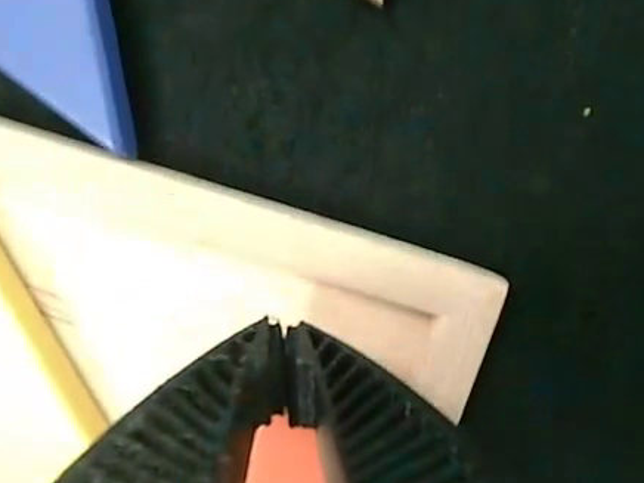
1. Estimate the distance that separates the tray seen at <458, 305> and the surface at <40, 367>. Answer in centimetres. Answer in a sentence.
I'd say 8.2 centimetres.
2. Give me the direct distance from the surface at <497, 393> to the surface at <334, 80>. Answer in centimetres. Answer in a sentence.
That's roughly 6.6 centimetres.
3. Using depth, how far is the surface at <333, 95> from the surface at <371, 84> (centimetres)? Tell me briefly.
roughly 0.7 centimetres
